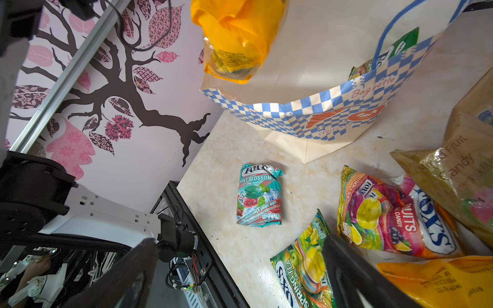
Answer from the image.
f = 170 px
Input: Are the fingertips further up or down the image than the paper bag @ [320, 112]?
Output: The fingertips are further down in the image.
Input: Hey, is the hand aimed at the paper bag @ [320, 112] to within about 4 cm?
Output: no
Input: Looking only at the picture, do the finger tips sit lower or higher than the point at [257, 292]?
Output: The finger tips are higher in the picture.
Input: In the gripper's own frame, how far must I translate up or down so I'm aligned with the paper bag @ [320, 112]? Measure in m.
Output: Go 0.033 m up.
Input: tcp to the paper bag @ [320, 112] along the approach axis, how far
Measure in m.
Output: The paper bag @ [320, 112]: 0.125 m.
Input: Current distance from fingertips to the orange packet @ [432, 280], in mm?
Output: It measures 254 mm.
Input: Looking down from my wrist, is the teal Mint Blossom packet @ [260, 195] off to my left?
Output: no
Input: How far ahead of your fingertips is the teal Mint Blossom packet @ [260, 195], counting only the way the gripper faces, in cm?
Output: 25.0 cm more.
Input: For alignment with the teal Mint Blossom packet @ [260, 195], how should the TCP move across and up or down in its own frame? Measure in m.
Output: Move 0.052 m right and 0.192 m down.
